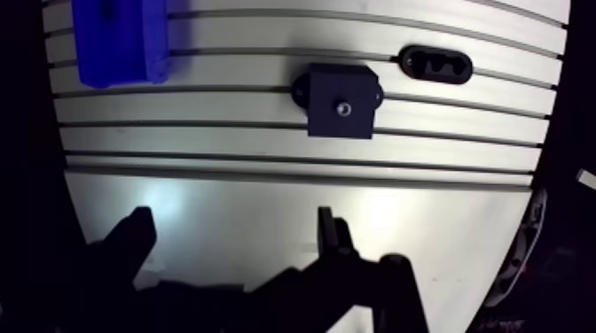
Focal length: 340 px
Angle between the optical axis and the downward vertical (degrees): 24
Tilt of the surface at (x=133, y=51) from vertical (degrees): 85
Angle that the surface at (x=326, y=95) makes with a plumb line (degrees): 88
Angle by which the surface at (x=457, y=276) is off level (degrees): 0
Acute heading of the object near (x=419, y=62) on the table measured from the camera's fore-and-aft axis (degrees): 89
